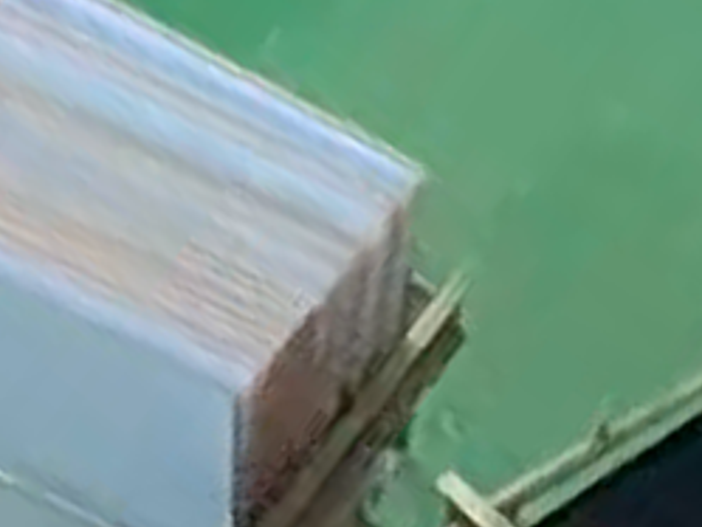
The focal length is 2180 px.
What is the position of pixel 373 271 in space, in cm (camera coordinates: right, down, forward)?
(1.7, 0.7, 171.6)

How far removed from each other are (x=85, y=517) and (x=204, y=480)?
5.56 inches

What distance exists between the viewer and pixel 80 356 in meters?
1.722

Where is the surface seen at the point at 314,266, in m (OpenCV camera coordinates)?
(-0.028, 0.002, 1.681)

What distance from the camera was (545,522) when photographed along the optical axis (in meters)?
1.499

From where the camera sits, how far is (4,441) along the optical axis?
1786mm

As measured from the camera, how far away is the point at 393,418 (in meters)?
1.888

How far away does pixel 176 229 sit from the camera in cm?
171.8

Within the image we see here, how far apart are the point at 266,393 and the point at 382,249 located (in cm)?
14.6

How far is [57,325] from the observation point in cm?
171.7

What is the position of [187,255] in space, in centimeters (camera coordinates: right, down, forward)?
(-12.8, -0.7, 170.7)

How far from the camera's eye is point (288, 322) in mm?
1666

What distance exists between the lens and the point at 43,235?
68.28 inches

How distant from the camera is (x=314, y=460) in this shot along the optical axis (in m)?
1.820
